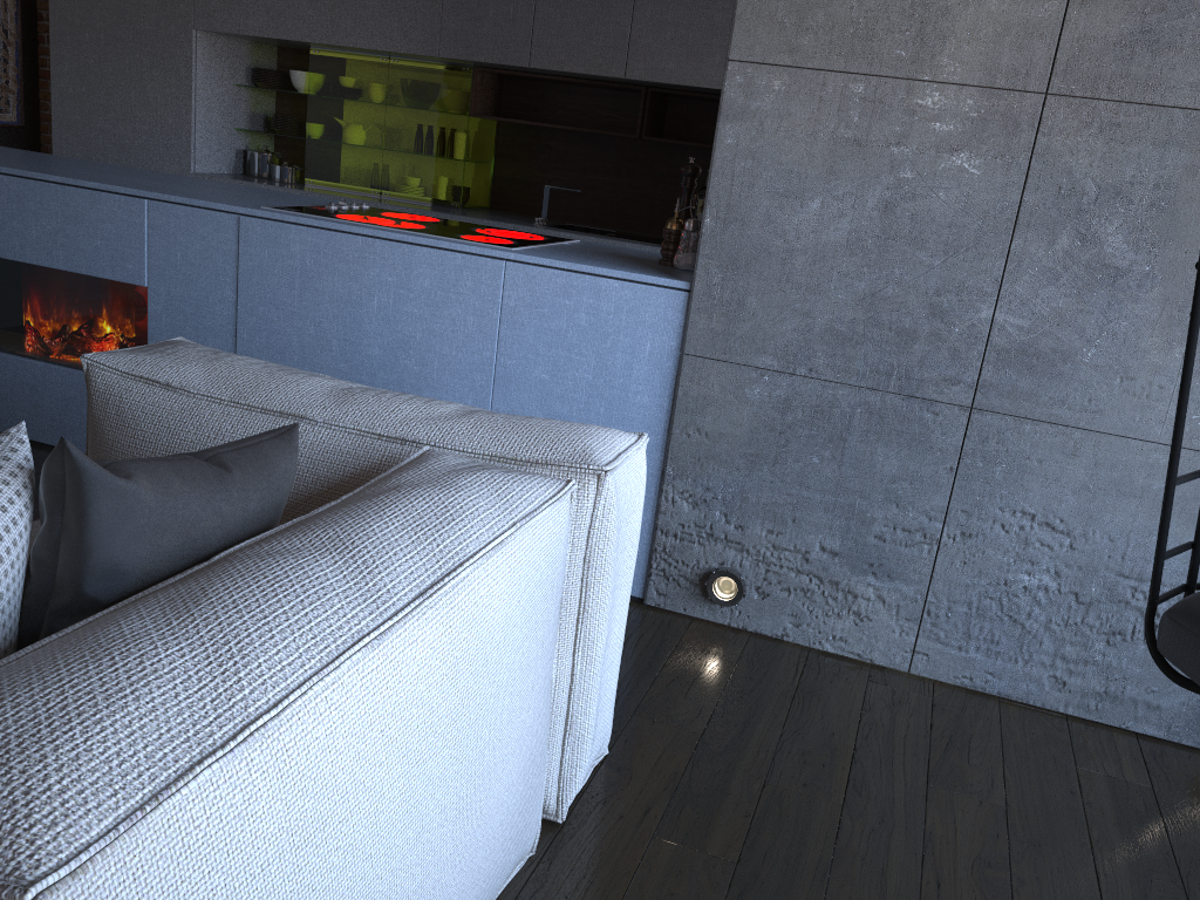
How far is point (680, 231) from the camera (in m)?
2.719
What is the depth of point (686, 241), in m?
2.674
